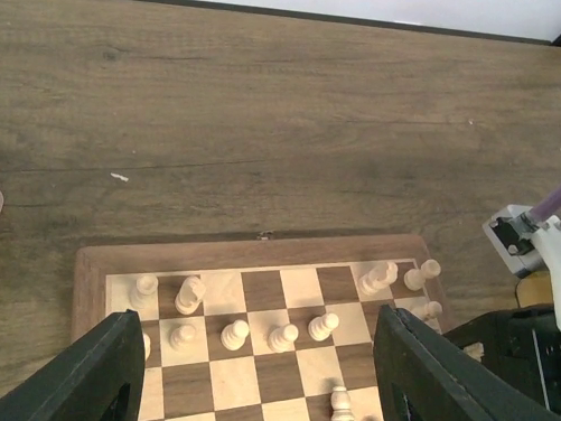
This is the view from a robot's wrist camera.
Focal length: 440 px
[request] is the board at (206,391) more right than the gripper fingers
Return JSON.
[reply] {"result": false}
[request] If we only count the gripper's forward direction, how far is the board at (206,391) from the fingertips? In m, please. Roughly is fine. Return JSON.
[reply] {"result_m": 0.12}
